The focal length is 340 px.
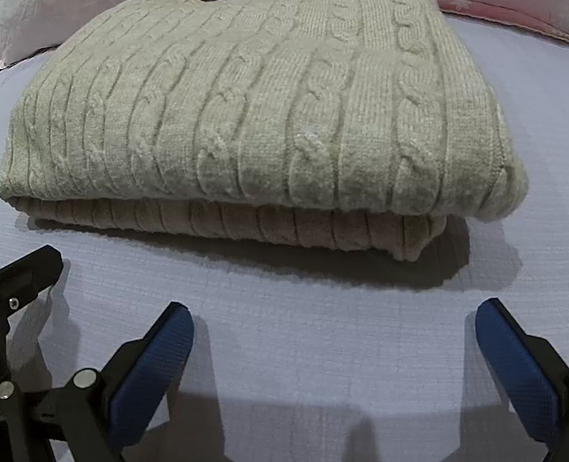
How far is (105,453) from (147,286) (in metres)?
0.087

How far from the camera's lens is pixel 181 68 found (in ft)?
0.379

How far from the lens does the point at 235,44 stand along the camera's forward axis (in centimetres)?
11.9

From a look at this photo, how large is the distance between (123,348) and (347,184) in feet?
0.257

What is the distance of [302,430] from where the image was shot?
0.314ft

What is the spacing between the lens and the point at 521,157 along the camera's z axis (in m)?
0.135

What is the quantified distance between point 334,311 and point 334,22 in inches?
4.64

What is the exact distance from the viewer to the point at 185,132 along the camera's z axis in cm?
10.4

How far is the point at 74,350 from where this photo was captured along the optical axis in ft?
0.385

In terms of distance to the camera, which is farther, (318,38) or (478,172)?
(318,38)

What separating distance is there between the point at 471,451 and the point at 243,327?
9.0 cm

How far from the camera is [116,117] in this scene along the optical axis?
114 mm

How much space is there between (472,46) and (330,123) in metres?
0.198

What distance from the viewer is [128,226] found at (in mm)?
144

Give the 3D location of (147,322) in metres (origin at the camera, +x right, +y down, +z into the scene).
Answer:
(-0.055, 0.036, 0.123)

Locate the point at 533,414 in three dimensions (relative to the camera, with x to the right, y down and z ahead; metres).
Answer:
(0.060, 0.048, 0.058)

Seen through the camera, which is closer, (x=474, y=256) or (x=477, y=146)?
(x=477, y=146)

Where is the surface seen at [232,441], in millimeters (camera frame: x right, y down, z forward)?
(-20, 70, 96)

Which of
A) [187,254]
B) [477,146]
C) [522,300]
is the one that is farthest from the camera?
[187,254]

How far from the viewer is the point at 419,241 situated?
0.107 metres

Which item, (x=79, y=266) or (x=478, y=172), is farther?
(x=79, y=266)

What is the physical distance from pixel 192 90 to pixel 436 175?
86 mm

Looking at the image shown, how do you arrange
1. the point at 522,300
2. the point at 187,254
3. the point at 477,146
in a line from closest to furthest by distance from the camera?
the point at 477,146, the point at 522,300, the point at 187,254
